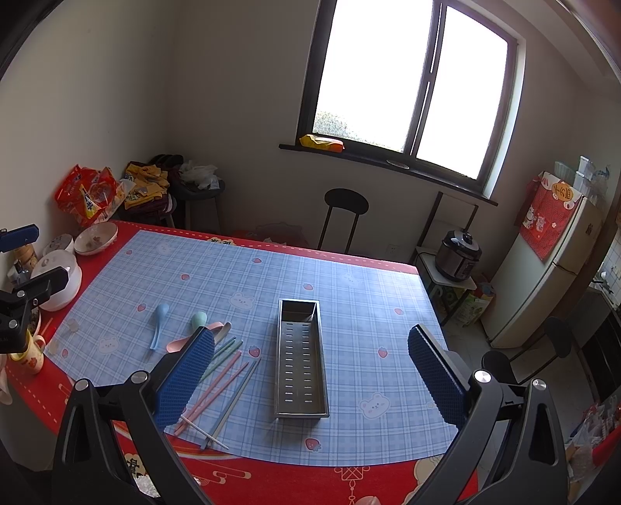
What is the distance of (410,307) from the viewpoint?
25.95 inches

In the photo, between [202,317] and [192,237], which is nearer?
[202,317]

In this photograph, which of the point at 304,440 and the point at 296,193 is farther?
the point at 296,193

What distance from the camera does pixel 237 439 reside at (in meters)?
0.320

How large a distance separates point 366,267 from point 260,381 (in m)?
0.506

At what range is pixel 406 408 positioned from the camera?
0.404m

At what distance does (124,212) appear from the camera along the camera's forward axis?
815 mm

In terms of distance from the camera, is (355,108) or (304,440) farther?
(355,108)

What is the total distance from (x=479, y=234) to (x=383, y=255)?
844 millimetres

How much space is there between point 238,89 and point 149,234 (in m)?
0.946

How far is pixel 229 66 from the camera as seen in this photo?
3.196 ft

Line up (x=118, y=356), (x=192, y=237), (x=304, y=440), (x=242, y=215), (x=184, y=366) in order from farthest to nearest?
1. (x=242, y=215)
2. (x=192, y=237)
3. (x=118, y=356)
4. (x=304, y=440)
5. (x=184, y=366)

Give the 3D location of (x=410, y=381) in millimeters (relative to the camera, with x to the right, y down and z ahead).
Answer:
(235, 282, 460)

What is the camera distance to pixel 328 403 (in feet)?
1.332

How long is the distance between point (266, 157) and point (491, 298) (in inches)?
77.17

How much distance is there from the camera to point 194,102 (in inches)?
42.70

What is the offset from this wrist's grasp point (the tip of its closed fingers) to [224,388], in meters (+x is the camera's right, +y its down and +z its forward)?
(-0.163, 0.216, 0.267)

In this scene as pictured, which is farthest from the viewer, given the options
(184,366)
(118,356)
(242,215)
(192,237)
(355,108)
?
(242,215)

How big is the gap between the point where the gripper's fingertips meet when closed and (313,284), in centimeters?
55.1

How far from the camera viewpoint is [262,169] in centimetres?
134.5

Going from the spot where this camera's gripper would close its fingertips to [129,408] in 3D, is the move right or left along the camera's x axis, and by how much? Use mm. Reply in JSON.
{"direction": "left", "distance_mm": 57}

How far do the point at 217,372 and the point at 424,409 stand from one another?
44.7 centimetres

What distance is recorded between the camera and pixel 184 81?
99.2 cm

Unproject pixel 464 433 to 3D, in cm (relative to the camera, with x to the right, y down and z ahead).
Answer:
(4.2, 4.7, 4.1)

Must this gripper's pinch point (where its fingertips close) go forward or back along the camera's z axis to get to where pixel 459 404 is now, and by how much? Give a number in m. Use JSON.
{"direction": "back", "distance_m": 0.071}

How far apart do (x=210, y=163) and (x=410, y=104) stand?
1.314 m

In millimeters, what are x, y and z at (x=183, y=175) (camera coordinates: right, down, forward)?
(-679, -456, 1124)
